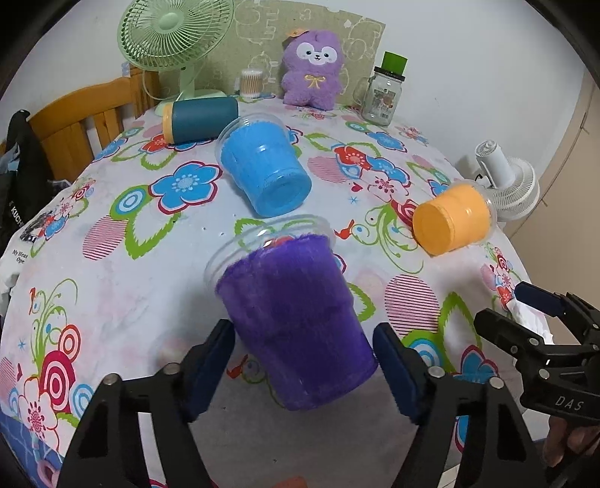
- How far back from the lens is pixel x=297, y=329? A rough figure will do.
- ~9 centimetres.
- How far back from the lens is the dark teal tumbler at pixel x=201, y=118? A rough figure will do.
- ~25 centimetres.
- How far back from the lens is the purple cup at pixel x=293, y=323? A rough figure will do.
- ~9 centimetres.
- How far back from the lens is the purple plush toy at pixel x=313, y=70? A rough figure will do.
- ~37 centimetres.
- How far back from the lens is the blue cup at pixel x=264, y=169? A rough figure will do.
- ~17 centimetres.
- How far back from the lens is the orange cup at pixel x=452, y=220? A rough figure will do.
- ~17 centimetres.
